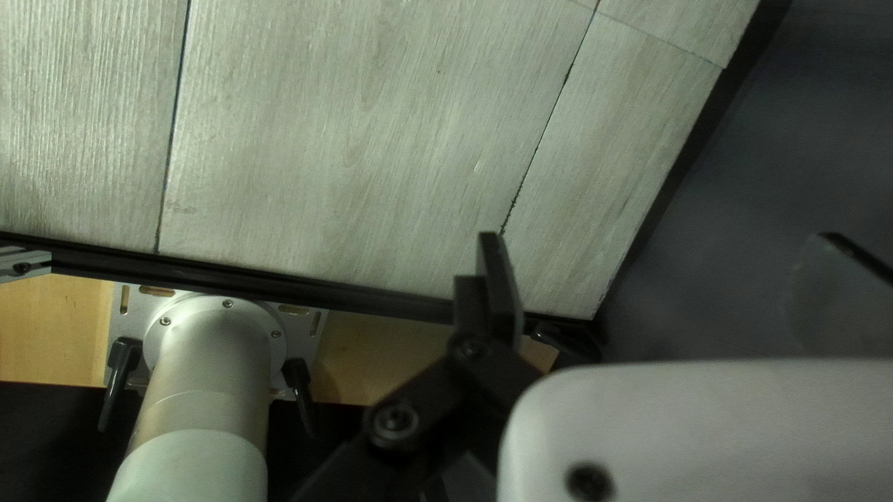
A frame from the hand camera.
The estimated length of the wooden board at (x=640, y=84) is 29.4 centimeters.
The depth of the wooden board at (x=640, y=84) is 46.3 centimeters.
